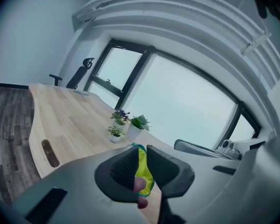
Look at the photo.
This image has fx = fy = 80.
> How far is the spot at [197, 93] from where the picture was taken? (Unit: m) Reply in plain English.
Close to 0.898 m.
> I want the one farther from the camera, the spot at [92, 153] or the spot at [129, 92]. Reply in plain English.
Farther: the spot at [129, 92]
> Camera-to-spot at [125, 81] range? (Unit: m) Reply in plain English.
The spot at [125, 81] sits about 1.176 m away.
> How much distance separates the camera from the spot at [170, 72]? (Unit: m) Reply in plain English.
About 0.995 m from the camera.
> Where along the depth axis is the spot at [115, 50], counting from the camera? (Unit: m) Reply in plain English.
The camera is 1.204 m from the spot at [115, 50].
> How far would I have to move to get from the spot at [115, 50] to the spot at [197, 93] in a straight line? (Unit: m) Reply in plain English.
The distance is about 1.617 m.
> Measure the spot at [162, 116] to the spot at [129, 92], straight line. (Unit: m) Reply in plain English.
Best guess: 0.609 m.
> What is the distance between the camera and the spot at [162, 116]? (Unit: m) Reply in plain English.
Maybe 1.060 m.
